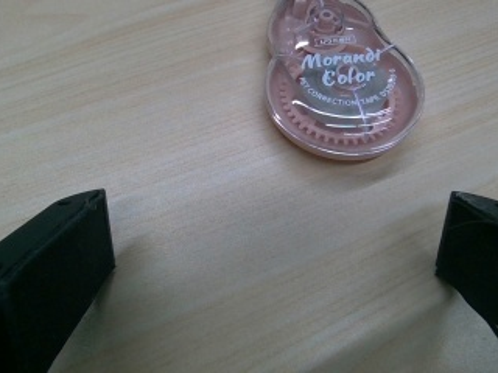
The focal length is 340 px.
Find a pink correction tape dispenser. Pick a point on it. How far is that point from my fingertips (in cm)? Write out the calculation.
Where the fingertips would meet: pixel (274, 209), depth ≈ 11.4 cm
Pink correction tape dispenser: pixel (343, 76), depth ≈ 10.4 cm
Forward = object depth − fingertip depth = 10.4 − 11.4 = -1.0 cm
Right of the fingertips ≈ 2.0 cm
Down from the fingertips ≈ -4.1 cm
Total distance = √(forward² + right² + down²) = √((-1.0)² + 2.0² + (-4.1)²) = 4.7 cm
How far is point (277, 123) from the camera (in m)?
0.111
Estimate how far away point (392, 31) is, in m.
0.138
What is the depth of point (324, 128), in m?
0.107
